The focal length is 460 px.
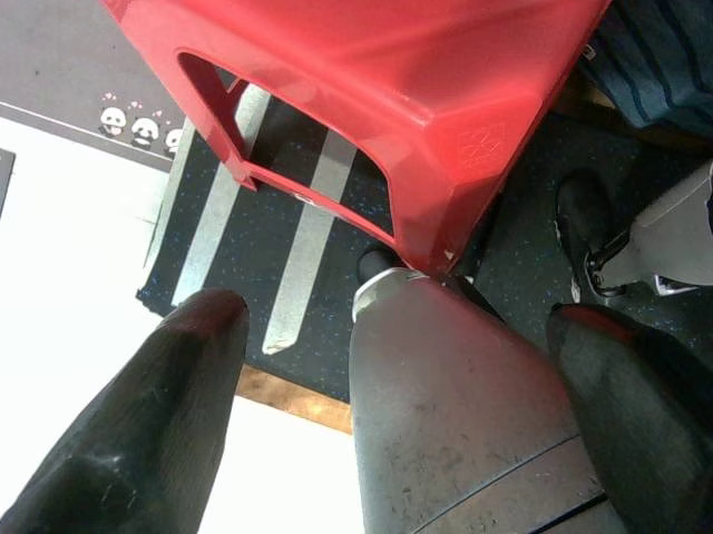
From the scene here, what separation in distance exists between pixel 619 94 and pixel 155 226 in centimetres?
62.5

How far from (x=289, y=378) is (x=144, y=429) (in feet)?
2.045

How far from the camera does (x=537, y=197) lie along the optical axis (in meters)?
0.625

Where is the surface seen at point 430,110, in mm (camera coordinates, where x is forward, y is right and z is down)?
(189, 30, -65)

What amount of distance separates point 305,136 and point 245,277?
21.4 centimetres

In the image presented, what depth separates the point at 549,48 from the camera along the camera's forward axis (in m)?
0.186

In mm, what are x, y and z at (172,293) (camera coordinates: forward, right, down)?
(653, -271, 40)

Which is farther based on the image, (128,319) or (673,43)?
(128,319)

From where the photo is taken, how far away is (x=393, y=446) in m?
0.121

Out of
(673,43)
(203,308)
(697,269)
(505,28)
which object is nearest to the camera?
(203,308)

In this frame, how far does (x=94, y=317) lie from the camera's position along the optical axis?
66.5cm

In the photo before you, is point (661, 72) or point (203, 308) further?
point (661, 72)

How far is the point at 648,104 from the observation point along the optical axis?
1.657ft

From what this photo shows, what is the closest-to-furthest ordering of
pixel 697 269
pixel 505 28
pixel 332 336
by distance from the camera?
pixel 505 28 → pixel 697 269 → pixel 332 336

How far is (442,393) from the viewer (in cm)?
12.6

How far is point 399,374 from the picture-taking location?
0.148m

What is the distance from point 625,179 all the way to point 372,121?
542 millimetres

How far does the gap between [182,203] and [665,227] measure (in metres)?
0.575

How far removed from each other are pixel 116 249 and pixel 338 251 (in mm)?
322

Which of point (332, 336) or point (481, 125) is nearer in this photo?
point (481, 125)

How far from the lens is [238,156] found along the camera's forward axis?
1.588 ft

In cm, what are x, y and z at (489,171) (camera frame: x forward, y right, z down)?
(22.6, 6.5, -4.7)

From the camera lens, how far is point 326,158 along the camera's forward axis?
619 mm
